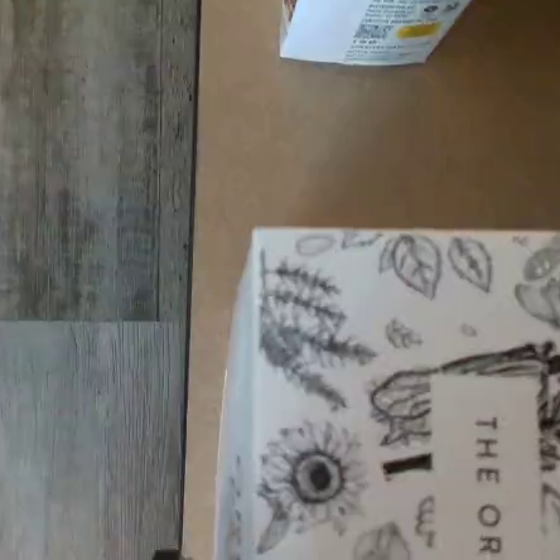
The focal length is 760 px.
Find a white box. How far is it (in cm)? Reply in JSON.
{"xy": [373, 10], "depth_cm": 25.1}
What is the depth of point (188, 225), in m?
0.37
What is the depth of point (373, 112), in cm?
30.0
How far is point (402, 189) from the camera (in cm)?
29.8
